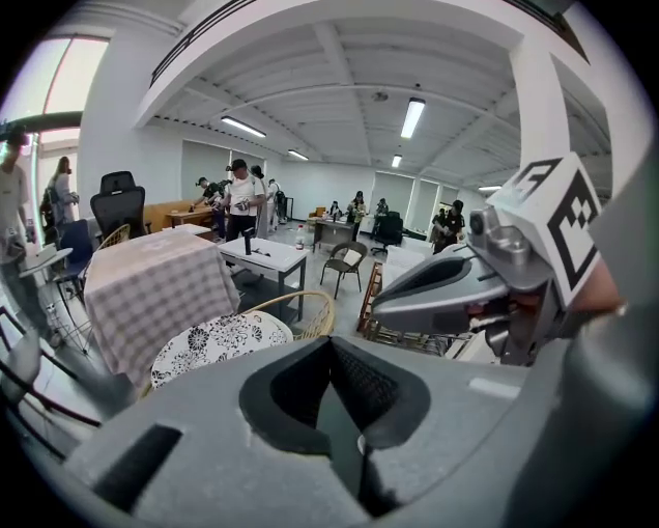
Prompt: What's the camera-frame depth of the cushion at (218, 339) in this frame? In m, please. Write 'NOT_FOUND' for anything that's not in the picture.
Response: 0.43

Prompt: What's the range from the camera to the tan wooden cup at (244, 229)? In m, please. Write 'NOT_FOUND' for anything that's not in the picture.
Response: NOT_FOUND

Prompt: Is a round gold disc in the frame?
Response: no

